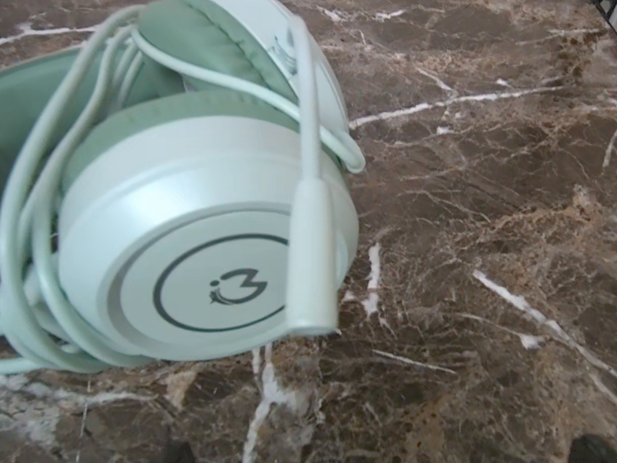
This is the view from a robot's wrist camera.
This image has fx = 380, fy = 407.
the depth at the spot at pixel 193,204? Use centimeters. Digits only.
11.6
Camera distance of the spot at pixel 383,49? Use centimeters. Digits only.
29.9
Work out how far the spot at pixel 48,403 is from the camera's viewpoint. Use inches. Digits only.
7.3
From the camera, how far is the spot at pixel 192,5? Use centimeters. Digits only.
16.1
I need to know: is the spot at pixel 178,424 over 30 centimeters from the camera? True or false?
False
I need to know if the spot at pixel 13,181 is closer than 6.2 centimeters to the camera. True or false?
False
